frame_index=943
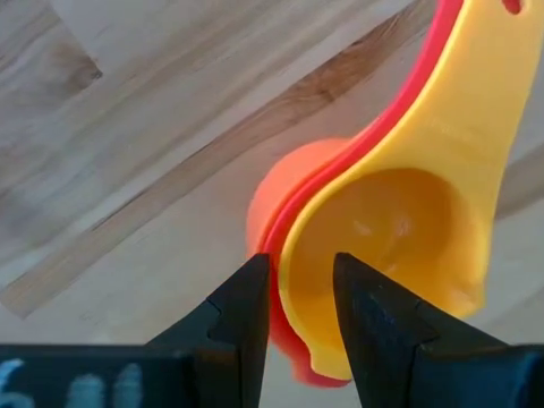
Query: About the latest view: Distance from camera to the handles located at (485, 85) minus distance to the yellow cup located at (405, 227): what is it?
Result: Approximately -3.2 centimeters
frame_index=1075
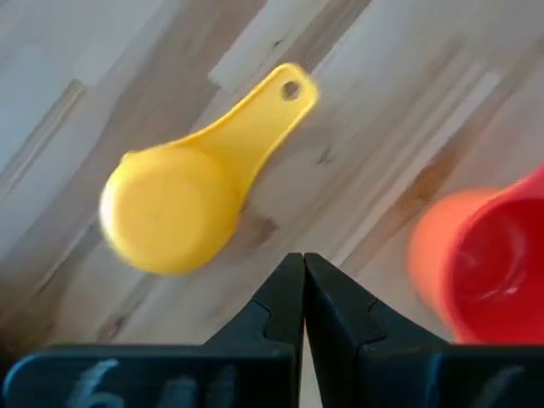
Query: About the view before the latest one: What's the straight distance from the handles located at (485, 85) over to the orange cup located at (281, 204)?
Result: Approximately 6.7 centimeters
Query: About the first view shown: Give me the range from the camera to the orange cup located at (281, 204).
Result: Approximately 11.2 centimeters
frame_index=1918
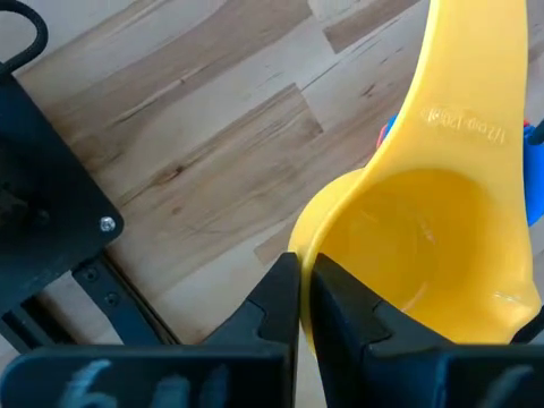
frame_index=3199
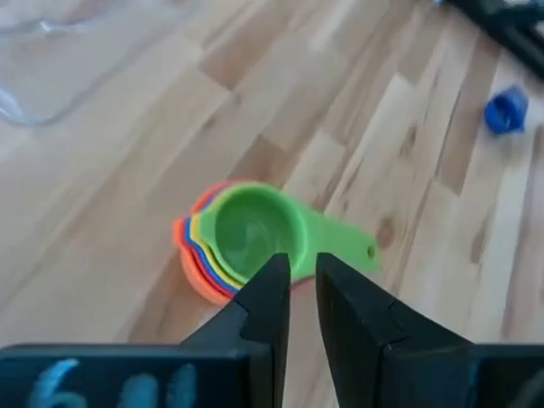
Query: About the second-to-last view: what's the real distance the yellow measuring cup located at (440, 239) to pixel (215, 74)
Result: Approximately 19.8 centimeters
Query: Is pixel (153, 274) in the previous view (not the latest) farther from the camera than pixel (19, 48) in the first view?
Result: Yes
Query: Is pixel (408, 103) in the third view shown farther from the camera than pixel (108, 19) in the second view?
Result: No
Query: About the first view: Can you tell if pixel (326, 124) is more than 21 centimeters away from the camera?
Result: No
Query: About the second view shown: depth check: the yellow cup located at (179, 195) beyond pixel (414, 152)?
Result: No
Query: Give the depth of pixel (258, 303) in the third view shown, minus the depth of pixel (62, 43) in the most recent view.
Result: -22.4 centimeters
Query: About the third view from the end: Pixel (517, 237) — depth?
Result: Approximately 20.9 centimeters
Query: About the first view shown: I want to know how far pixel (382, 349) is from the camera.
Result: Approximately 7.2 centimeters
